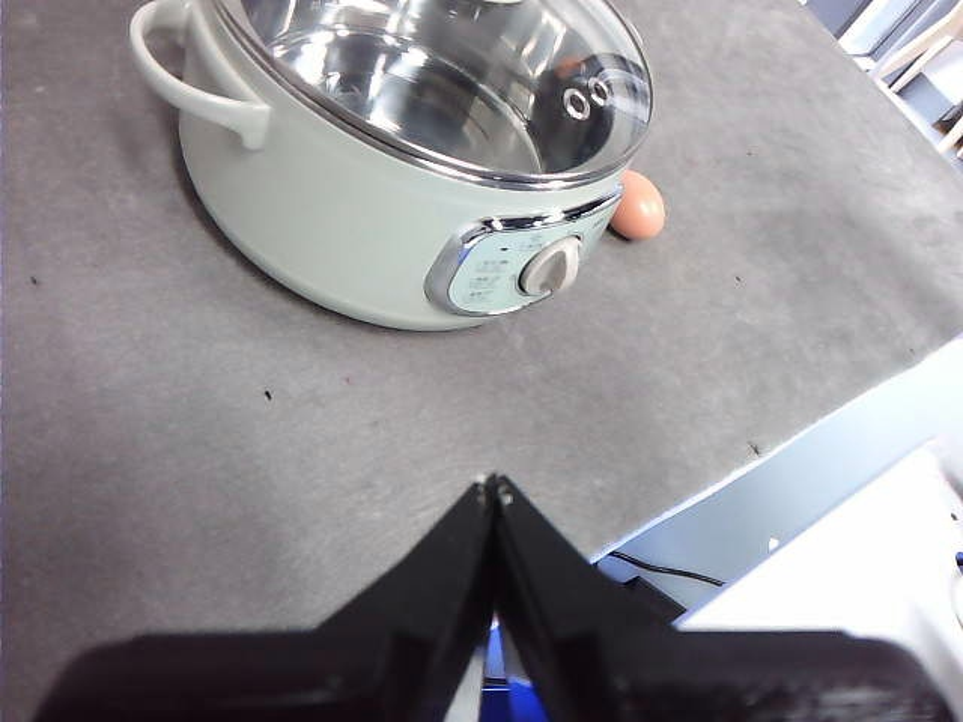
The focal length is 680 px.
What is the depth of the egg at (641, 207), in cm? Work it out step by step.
Actual size ~ 4.9 cm
Opposite edges: (633, 240), (649, 179)
Size in the image = sqrt((649 - 633)**2 + (240 - 179)**2) = 63 px
Depth = focal length * actual size / size in the image = 680 * 4.9 / 63 = 52.9 cm
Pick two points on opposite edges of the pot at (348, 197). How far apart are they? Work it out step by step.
Actual size ~ 22.7 cm
Opposite edges: (185, 165), (625, 165)
Size in the image = 625 - 185 = 440 px
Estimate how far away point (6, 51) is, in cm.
39.9
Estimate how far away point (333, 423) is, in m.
0.36
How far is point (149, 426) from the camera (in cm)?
32.3
